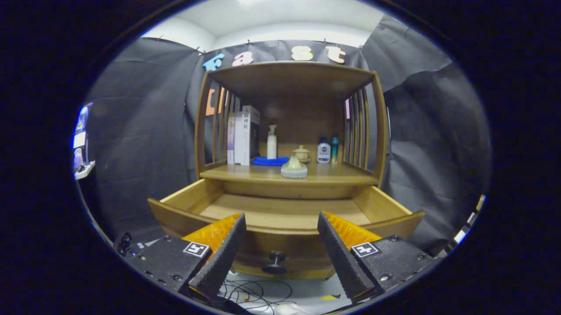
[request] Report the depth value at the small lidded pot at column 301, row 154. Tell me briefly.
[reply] Looks like 594 mm.
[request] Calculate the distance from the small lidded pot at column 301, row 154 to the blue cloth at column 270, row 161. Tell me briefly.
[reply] 138 mm
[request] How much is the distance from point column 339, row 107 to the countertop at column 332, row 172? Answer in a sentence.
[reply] I'd say 395 mm.
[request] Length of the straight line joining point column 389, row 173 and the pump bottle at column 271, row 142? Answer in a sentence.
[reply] The distance is about 844 mm.
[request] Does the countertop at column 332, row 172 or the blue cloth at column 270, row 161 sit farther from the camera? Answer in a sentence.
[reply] My answer is the blue cloth.
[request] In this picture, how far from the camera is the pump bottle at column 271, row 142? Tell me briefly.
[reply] Close to 628 mm.
